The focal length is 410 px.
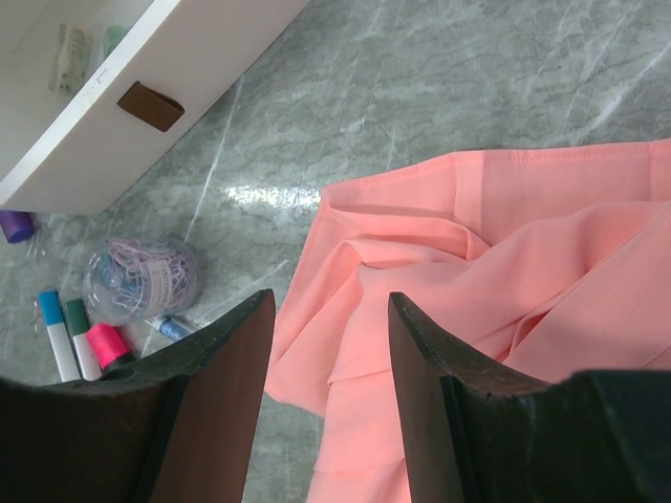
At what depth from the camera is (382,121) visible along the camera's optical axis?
258 mm

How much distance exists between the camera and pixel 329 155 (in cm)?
27.0

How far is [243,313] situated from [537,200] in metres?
0.176

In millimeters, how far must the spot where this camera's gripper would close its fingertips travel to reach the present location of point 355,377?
83

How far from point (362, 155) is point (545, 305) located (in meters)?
0.140

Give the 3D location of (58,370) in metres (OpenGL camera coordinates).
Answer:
(-0.255, -0.108, -0.363)

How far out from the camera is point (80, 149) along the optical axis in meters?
0.265

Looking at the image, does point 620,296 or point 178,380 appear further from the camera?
point 620,296

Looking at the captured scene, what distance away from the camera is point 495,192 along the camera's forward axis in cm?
22.4

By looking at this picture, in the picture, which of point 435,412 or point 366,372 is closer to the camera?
point 435,412

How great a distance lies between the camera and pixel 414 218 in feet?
0.782

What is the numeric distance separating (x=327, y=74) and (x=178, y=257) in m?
0.161

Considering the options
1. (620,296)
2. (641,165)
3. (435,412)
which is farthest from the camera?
(641,165)

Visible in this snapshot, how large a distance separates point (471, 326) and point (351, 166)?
128 mm

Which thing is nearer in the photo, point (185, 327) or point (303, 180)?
point (303, 180)

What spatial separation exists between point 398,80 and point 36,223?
344mm

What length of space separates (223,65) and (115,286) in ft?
0.535

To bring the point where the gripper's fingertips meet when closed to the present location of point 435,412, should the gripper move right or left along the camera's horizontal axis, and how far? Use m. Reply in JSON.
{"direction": "right", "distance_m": 0.021}

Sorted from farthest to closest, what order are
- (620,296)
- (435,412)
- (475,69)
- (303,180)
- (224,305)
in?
(224,305)
(303,180)
(475,69)
(620,296)
(435,412)

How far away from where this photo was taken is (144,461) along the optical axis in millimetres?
61

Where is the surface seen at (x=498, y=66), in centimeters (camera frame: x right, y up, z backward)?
(8.9, 10.5, -23.4)

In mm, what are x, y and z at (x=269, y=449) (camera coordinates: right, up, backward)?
(-52, -141, -289)

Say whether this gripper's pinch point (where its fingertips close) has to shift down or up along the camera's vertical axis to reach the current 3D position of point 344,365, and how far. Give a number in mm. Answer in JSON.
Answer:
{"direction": "down", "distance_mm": 43}

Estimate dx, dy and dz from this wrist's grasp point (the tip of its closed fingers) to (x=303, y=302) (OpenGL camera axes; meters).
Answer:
(-0.020, -0.015, -0.112)

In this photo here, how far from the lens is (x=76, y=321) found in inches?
13.50

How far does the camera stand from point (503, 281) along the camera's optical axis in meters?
0.197

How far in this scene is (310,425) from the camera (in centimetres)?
27.8
